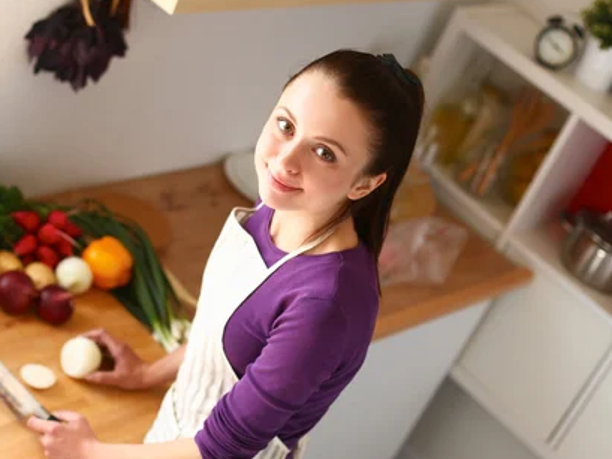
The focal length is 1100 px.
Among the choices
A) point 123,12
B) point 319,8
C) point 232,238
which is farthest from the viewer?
point 319,8

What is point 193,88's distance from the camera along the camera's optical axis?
2.50 m

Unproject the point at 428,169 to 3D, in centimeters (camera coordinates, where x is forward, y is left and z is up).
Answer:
(292, -32, 16)

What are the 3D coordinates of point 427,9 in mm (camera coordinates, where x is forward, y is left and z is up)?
(2923, -322, 585)

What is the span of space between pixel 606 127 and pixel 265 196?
50.2 inches

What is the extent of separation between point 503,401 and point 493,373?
78 millimetres

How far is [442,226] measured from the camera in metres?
2.75

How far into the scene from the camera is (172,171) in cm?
265

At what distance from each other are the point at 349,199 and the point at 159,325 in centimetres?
71

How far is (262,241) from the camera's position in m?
1.69

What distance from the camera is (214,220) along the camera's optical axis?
8.33 ft

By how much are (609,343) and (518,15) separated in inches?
35.3

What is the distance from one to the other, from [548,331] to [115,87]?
1241 mm

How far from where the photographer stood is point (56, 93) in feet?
7.21

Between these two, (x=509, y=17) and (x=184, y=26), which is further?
(x=509, y=17)

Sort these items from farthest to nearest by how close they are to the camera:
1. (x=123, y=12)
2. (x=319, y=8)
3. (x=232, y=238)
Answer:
(x=319, y=8)
(x=123, y=12)
(x=232, y=238)

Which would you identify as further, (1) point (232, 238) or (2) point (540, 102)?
(2) point (540, 102)

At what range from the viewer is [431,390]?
3.00m

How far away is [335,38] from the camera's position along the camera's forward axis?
274cm

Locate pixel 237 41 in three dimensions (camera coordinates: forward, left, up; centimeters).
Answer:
(251, 16, 43)

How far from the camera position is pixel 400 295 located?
2.55 metres

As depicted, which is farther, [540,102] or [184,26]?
[540,102]

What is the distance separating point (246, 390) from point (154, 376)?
51cm
